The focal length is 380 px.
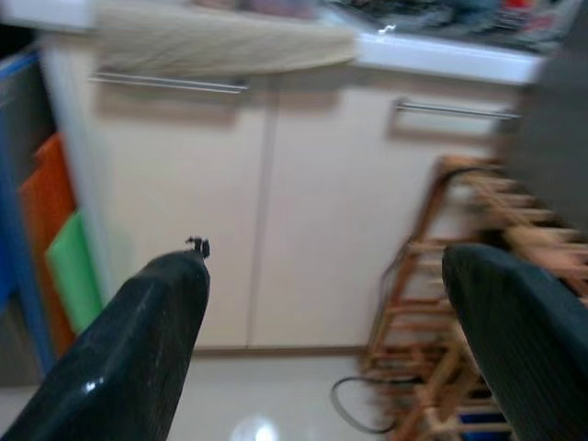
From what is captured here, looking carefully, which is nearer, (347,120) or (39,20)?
(39,20)

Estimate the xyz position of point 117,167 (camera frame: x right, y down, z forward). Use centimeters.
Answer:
(-26.6, -7.7, 55.3)

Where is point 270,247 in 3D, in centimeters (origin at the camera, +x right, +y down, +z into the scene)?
(-4.9, 5.2, 69.6)

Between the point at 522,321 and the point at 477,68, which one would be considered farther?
the point at 477,68

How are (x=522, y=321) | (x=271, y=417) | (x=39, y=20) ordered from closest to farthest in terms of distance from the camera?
(x=522, y=321), (x=39, y=20), (x=271, y=417)

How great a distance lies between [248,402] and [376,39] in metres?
0.76

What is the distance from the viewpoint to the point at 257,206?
25.04 inches

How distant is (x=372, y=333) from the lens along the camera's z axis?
2.895 feet

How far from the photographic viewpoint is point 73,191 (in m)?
0.58

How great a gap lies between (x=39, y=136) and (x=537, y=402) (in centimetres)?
61.6

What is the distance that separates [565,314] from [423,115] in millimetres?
552

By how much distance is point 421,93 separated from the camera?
548 millimetres

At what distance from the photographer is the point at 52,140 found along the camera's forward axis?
0.53 meters

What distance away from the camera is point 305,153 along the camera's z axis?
589mm

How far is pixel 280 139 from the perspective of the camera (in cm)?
56.8

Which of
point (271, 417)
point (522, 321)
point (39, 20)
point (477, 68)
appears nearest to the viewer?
point (522, 321)

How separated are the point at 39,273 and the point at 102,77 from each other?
31.5cm

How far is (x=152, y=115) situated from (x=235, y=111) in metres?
0.11

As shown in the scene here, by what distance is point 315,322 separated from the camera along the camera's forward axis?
84.6 centimetres

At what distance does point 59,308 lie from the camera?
2.102 feet

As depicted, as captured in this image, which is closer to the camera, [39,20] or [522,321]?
[522,321]

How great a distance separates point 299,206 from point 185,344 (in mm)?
567

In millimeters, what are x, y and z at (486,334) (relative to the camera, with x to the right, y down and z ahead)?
(41, 25, 81)
